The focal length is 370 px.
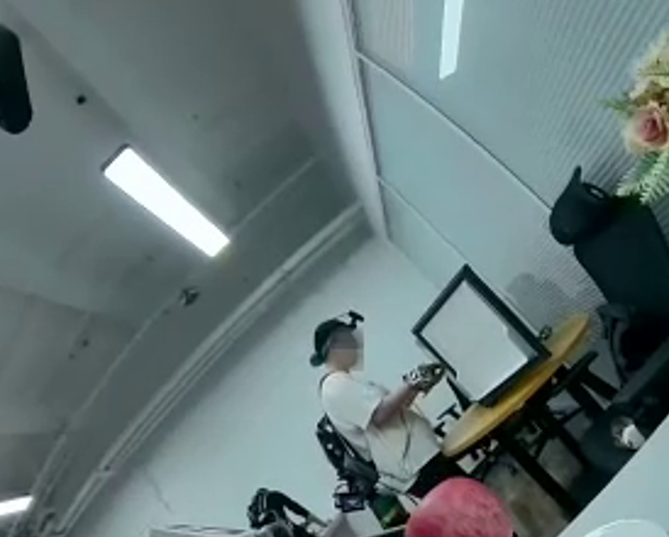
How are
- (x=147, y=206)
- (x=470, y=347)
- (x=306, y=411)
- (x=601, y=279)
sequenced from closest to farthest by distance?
(x=601, y=279)
(x=470, y=347)
(x=147, y=206)
(x=306, y=411)

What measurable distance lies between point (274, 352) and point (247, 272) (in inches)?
39.59

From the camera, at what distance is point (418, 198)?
8.597 feet

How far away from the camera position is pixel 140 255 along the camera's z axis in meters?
3.79

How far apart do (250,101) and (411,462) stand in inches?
126.03

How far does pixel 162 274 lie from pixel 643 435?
4382 mm

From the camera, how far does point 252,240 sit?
4349 millimetres

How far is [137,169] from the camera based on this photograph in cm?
221.4

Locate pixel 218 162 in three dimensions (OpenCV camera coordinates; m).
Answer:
(-1.090, -0.997, 3.664)

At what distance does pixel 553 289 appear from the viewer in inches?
68.04

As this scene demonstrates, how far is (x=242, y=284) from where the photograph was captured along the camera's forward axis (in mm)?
4471

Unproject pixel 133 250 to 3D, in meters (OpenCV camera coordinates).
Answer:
(-1.942, -0.237, 3.681)

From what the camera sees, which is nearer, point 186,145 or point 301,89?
point 301,89

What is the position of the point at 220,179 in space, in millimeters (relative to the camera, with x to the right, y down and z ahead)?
(-1104, -871, 3815)

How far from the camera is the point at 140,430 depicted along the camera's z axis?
377.3cm

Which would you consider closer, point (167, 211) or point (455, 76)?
point (455, 76)

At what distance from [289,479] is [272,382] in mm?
1055

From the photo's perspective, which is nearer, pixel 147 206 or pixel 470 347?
pixel 470 347

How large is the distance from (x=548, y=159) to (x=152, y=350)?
166.16 inches

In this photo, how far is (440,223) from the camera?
2.56m

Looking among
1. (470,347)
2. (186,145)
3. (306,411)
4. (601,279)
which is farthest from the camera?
(306,411)

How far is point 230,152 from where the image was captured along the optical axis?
144.49 inches

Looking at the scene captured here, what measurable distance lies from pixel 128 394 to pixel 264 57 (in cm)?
376.1
